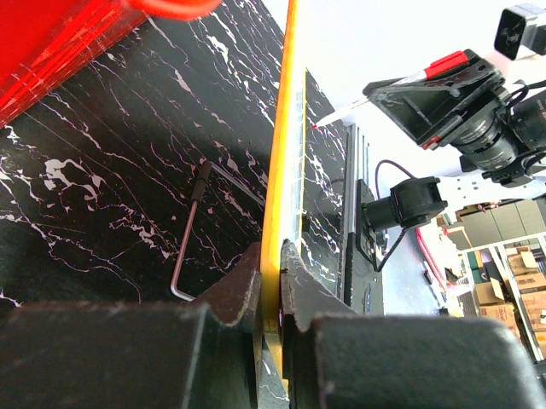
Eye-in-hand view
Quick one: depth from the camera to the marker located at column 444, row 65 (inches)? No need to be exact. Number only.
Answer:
13
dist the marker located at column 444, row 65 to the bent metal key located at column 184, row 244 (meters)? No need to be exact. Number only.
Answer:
0.31
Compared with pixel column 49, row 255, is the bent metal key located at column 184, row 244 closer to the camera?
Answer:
No.
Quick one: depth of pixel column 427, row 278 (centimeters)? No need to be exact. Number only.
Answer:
96
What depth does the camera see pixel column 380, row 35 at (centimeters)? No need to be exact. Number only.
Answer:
71
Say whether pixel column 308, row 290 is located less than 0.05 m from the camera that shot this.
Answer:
No.
